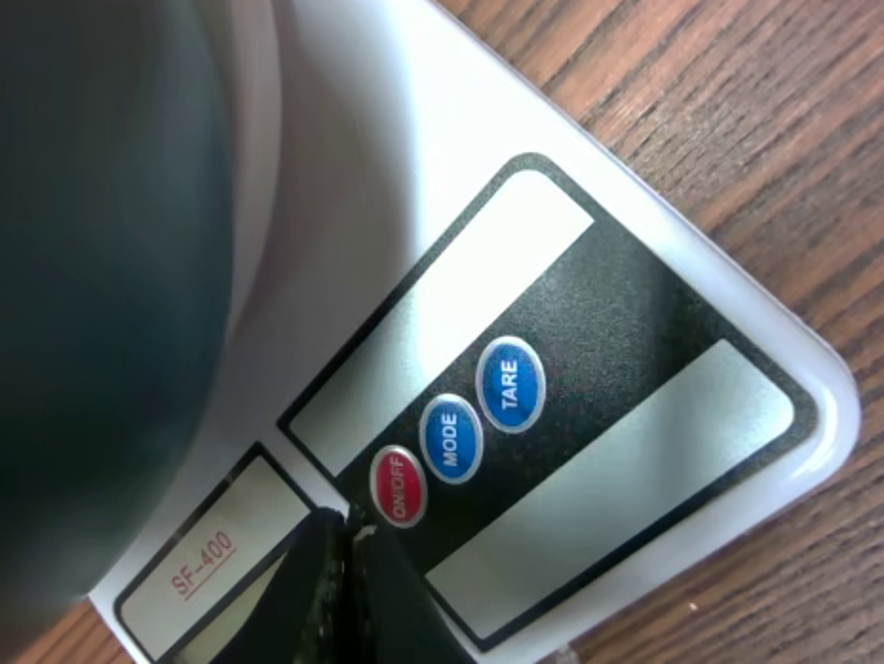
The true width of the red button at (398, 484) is 1.1 centimeters.
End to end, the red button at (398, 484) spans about 1.5 centimeters.
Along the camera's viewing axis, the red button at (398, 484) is 11.0 centimeters out.
